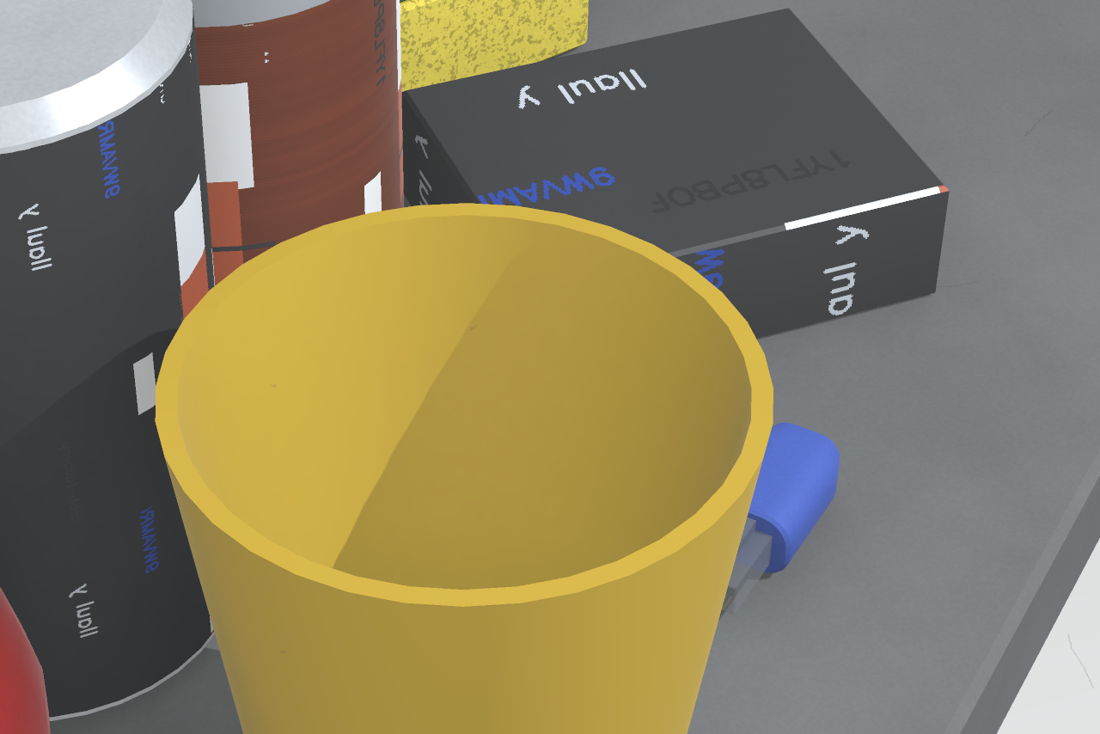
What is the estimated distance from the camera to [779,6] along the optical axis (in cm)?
62.4

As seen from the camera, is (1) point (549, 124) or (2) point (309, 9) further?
(1) point (549, 124)

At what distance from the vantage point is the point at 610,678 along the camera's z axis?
1.188 feet

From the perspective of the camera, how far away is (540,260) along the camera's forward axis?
406mm

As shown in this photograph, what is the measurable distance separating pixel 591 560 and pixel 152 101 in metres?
0.102

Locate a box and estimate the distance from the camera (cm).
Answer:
(700, 163), 53.1 cm

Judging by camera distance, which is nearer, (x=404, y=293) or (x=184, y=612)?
(x=404, y=293)

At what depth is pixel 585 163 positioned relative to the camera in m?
0.530

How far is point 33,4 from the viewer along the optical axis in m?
0.395

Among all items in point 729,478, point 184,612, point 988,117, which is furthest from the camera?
point 988,117

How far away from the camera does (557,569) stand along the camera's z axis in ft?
1.425

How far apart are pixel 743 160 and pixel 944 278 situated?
0.163ft

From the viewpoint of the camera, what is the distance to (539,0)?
1.940 feet

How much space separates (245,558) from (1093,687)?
1.115 metres

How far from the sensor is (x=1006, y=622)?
0.475 m

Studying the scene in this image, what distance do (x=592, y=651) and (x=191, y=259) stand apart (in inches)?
3.92

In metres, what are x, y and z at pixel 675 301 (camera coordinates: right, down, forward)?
(0.018, -0.010, 0.396)

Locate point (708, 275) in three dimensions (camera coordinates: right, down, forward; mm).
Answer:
(30, -17, 516)
